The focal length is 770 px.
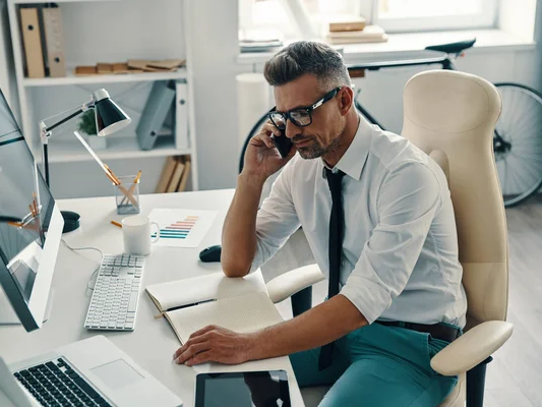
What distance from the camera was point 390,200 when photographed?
1.74 meters

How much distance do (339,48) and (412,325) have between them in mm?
2104

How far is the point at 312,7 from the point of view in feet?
14.0

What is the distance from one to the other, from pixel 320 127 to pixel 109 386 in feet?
2.47

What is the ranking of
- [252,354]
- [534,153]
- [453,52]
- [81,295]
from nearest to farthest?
1. [252,354]
2. [81,295]
3. [453,52]
4. [534,153]

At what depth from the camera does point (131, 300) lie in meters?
1.75

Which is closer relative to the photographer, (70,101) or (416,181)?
(416,181)

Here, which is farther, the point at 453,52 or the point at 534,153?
the point at 534,153

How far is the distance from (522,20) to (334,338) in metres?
3.12

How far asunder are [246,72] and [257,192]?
1983mm

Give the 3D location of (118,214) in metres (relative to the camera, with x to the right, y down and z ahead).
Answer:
(-0.46, 0.03, 2.31)

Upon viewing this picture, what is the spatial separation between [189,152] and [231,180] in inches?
16.9

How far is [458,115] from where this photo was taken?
1.89m

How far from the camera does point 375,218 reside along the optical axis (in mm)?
1831

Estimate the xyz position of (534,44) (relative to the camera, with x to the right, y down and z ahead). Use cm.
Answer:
(140, -85, 410)

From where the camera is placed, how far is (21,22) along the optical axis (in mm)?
3419

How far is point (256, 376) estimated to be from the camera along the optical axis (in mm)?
1470

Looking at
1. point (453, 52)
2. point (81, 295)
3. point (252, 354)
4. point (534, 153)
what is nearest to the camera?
point (252, 354)

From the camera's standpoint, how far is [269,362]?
5.00 ft

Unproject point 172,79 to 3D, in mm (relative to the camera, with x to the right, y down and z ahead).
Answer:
(-479, -600, 3720)

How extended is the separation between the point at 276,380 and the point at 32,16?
2.50 metres

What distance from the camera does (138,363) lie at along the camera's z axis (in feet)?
4.98

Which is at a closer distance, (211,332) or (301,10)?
(211,332)
